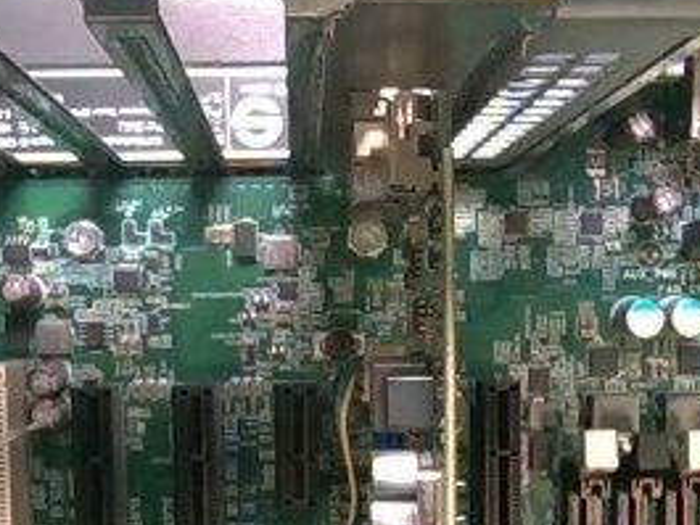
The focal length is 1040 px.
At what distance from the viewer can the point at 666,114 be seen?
0.707ft

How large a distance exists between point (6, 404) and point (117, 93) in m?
0.079

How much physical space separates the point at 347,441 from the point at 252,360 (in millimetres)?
26

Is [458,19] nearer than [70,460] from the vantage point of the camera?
Yes

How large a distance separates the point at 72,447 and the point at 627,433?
11.6 centimetres

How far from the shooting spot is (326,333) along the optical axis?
216 millimetres

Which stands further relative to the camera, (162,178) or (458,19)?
(162,178)

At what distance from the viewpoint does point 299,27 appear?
11.5 centimetres

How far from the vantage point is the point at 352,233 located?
0.217m

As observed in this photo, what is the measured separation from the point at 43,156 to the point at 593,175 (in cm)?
11.1

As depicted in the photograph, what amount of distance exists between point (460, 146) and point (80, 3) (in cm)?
9.5

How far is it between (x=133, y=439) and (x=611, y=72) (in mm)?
125

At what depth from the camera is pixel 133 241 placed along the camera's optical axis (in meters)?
0.216

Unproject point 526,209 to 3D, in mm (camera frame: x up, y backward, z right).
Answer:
(10, -220, 37)

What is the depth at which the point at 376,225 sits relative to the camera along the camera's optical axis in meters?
0.217

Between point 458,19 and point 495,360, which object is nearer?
point 458,19

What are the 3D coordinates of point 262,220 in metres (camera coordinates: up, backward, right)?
(0.008, -0.217, -0.018)

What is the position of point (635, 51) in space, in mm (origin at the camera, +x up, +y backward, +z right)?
(24, -124, 33)

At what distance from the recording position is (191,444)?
21.3cm

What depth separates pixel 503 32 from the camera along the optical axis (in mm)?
119

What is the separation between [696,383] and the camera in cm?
22.0
